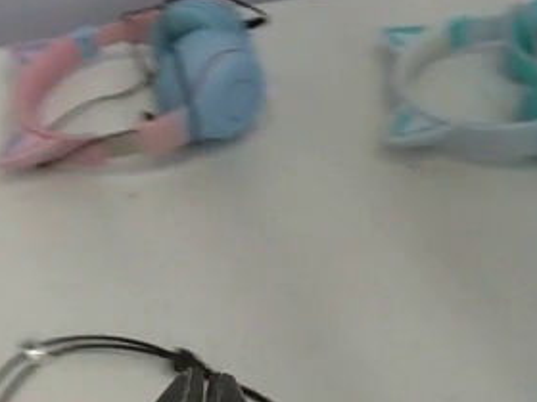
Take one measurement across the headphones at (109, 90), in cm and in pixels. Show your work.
Actual size ≈ 19.3 cm
Edge pixels: (15, 114), (255, 54)
Apparent size = √((255 - 15)² + (114 - 54)²) = 247 px
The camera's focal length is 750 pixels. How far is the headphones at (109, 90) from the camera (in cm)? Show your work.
Distance from the camera = focal length × actual size / apparent size = 750 × 19.3 / 247 = 58.6 cm
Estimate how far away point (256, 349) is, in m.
0.464
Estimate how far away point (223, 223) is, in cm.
53.0
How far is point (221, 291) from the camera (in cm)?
49.1
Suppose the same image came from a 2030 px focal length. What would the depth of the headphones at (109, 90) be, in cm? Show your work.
Distance from the camera = focal length × actual size / apparent size = 2030 × 19.3 / 247 = 158.6 cm
